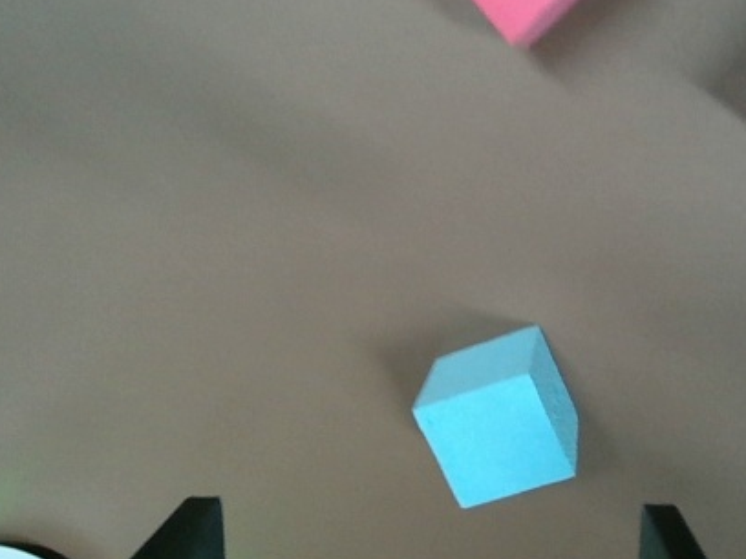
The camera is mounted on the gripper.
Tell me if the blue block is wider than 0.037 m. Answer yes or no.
yes
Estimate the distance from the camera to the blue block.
0.336 m
